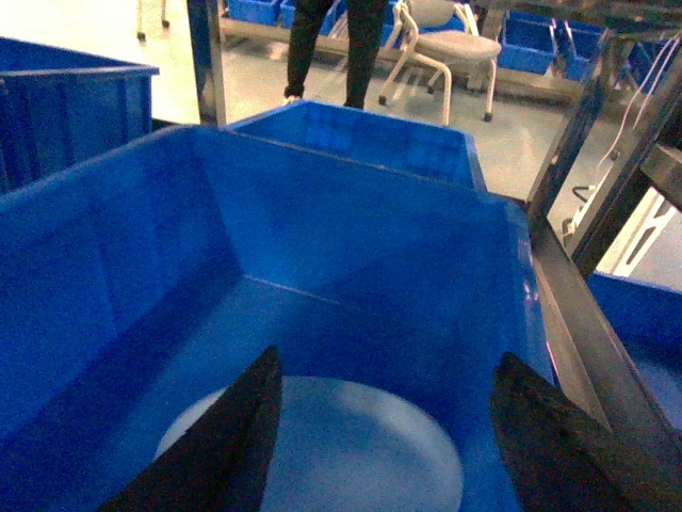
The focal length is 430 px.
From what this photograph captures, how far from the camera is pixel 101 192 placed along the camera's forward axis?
0.32m

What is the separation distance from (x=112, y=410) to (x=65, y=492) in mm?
62

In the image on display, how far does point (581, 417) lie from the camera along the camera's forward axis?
0.08 meters

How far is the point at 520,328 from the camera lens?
9.33 inches

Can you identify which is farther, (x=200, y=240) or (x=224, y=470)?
(x=200, y=240)

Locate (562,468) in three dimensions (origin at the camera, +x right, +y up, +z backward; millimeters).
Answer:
(37, -35, -73)

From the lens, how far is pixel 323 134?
32.99 inches

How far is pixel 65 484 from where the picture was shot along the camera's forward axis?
0.917 ft

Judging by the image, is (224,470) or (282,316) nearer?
(224,470)

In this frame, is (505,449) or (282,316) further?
(282,316)

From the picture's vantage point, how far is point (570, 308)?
0.60 metres

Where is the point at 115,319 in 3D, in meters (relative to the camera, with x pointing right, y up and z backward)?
(-0.201, -0.047, -0.371)

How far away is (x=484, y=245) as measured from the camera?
0.38 metres

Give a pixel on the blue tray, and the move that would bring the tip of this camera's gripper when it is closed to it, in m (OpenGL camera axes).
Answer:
[357, 339], offset (0.001, -0.052, -0.331)

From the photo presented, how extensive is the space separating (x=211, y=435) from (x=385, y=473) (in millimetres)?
273

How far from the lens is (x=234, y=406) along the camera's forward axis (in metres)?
0.08

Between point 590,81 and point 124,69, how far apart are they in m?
0.79

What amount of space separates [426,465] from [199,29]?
2.588 ft
